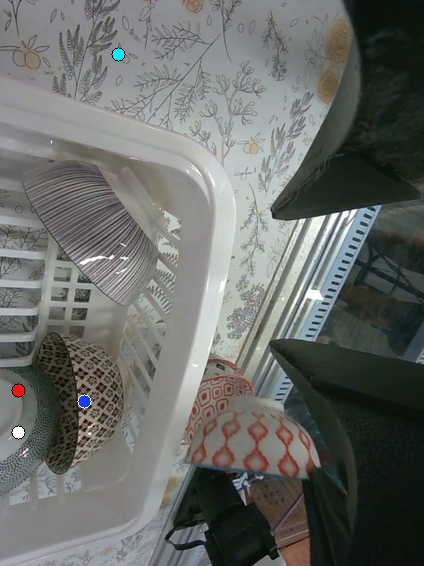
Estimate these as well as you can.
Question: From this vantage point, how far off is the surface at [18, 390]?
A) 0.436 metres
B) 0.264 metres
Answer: B) 0.264 metres

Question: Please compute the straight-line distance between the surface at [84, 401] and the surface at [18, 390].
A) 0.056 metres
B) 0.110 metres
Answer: A) 0.056 metres

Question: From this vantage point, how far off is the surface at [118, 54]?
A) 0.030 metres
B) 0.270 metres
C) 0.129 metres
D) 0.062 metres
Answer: B) 0.270 metres

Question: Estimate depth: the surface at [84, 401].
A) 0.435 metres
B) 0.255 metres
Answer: B) 0.255 metres

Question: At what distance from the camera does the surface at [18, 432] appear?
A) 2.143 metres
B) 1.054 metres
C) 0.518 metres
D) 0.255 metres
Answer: D) 0.255 metres

